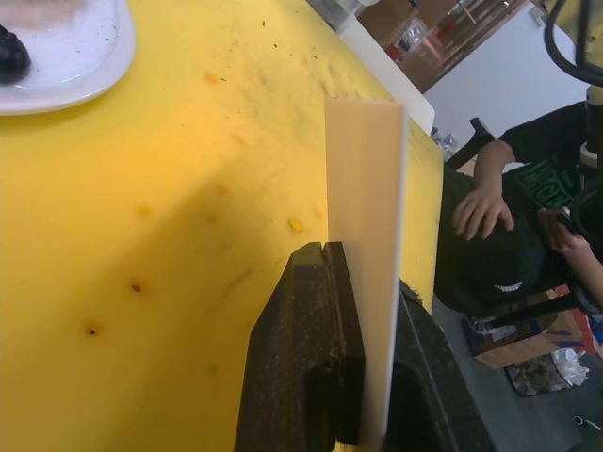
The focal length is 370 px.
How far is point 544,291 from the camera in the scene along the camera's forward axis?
40.17 inches

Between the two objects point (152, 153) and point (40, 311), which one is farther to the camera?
point (152, 153)

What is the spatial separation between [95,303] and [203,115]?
92 mm

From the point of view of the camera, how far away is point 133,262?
9.8 cm

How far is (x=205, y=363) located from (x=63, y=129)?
0.257 feet

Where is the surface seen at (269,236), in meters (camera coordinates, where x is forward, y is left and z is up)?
(0.140, 0.013, -0.004)

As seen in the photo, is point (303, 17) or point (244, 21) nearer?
point (244, 21)

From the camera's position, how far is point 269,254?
0.135 metres

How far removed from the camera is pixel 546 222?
0.888 metres

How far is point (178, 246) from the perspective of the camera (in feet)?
0.360

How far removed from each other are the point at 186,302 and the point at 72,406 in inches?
1.38

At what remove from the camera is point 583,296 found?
92.7cm

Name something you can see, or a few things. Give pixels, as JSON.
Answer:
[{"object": "matchbox", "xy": [364, 235]}]

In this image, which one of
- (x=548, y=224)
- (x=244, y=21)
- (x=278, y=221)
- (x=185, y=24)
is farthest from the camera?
(x=548, y=224)

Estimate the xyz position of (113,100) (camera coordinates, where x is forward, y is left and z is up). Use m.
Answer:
(0.125, 0.065, 0.043)

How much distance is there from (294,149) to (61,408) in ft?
0.475

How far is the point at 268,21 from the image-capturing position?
0.833 feet

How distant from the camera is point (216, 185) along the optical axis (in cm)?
13.5
